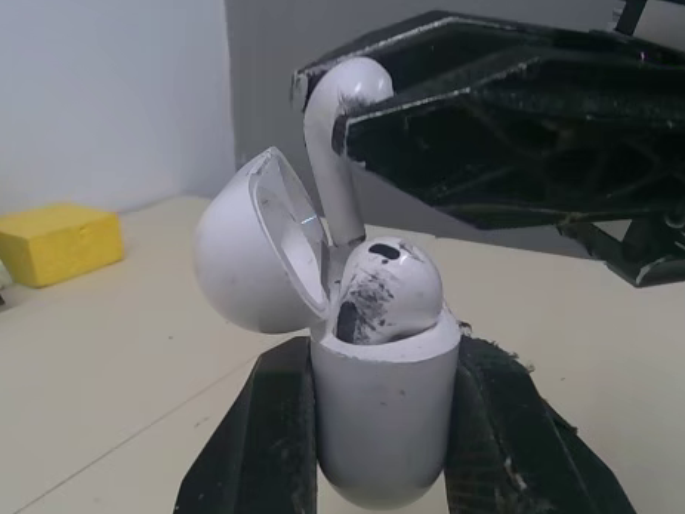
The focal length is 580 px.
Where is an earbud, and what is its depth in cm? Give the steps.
Pixel: (392, 288)
Edge pixels: (389, 237), (389, 342)
Size in the image = 342 - 237 = 105 px
True size ≈ 1.4 cm
Depth = focal length × true size / size in the image = 580 × 1.4 / 105 = 7.7 cm
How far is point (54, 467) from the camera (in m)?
0.289
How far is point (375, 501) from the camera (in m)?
0.080
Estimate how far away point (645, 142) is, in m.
0.089
